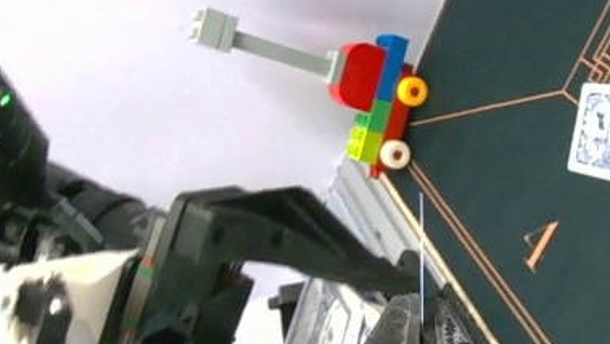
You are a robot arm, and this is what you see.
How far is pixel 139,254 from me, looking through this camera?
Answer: The distance from the camera to pixel 139,254 is 28.9 centimeters.
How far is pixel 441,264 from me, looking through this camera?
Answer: The distance from the camera to pixel 441,264 is 62.0 centimeters.
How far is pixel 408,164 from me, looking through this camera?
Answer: The distance from the camera to pixel 408,164 is 69.8 centimeters.
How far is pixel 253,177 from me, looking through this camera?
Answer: The distance from the camera to pixel 253,177 is 80.9 centimeters.
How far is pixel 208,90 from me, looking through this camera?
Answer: The distance from the camera to pixel 208,90 is 74.2 centimeters.
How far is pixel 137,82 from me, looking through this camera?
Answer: The distance from the camera to pixel 137,82 is 72.0 centimeters.
